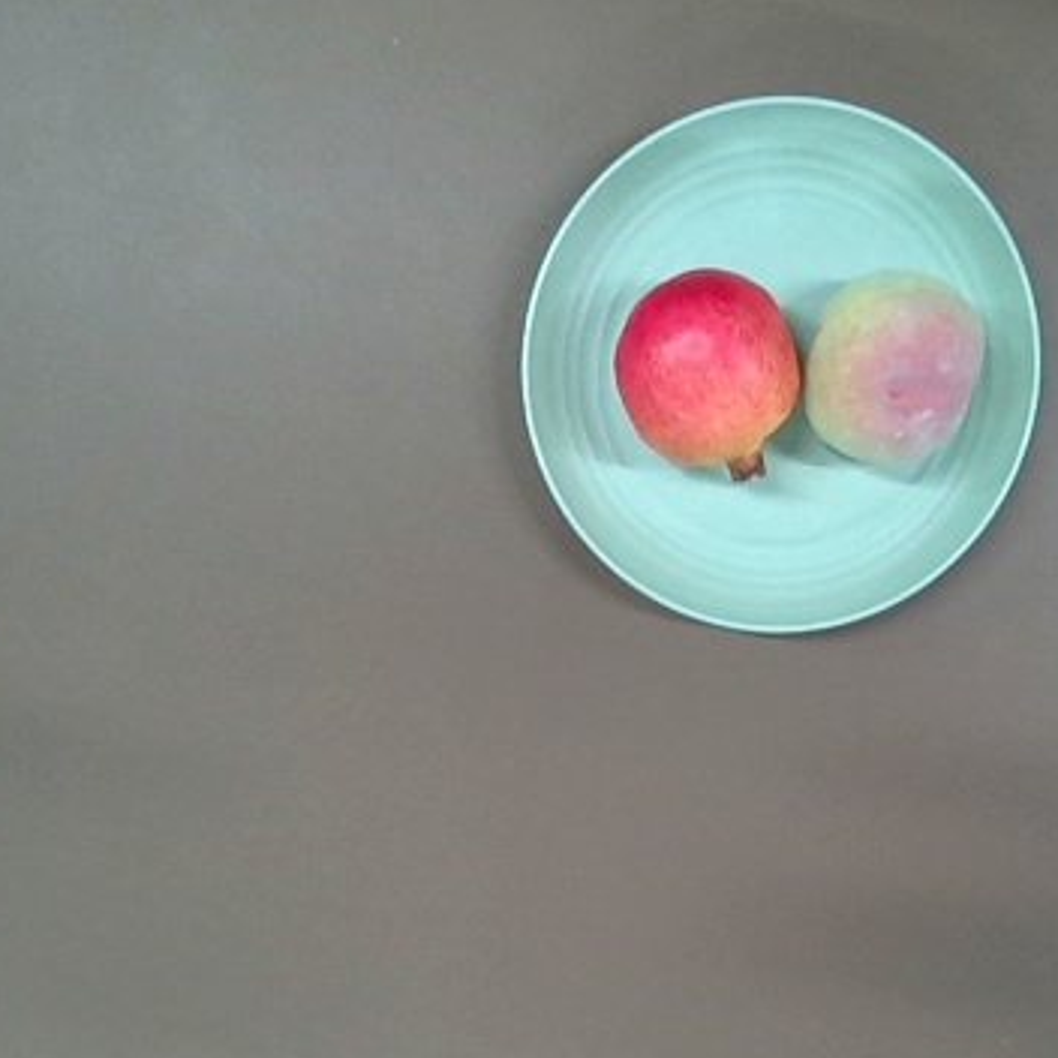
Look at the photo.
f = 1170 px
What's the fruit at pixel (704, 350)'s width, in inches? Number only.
3.0
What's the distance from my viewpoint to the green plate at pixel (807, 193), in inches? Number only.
20.0
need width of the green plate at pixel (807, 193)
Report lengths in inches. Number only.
8.9
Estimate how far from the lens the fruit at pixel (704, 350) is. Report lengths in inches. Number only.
17.7
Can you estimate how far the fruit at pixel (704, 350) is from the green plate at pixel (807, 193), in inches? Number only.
4.4
